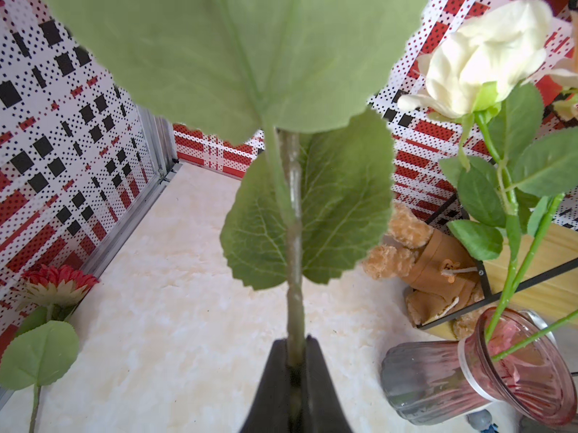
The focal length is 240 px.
Q1. Distance of the spot at pixel (561, 210) relative to the spot at pixel (89, 173)? (in centimetres) A rough figure will do. Don't use digits.
A1. ninety-one centimetres

Q2. the red sunflower located at (55, 285) or the spot at pixel (89, 173) nearer to camera
A2. the red sunflower located at (55, 285)

Q3. Find the depth of the spot at pixel (563, 290). (in centimetres) A rough figure will do. Don't use digits.
A3. thirty-six centimetres

Q4. Depth-wise, which is further back, the spot at pixel (426, 97) or the spot at pixel (13, 385)?
A4. the spot at pixel (13, 385)

